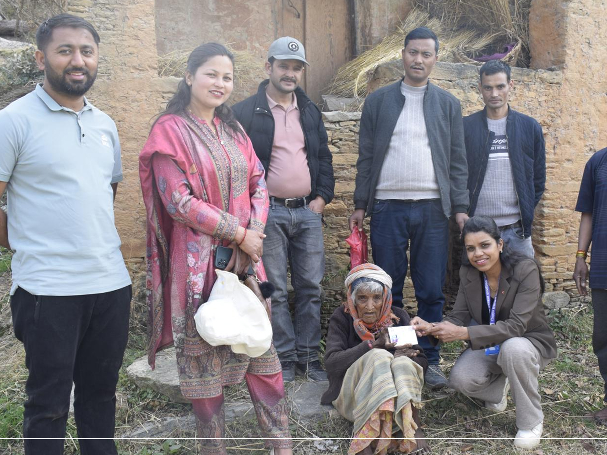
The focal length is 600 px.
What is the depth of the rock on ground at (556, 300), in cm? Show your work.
Edges: (542, 301), (570, 299)
Real size ≈ 26.2 cm
Apparent size = √((570 − 542)² + (301 − 299)²) = 28 px
Distance from the camera = focal length × real size ÷ apparent size = 600 × 26.2 ÷ 28 = 561.4 cm
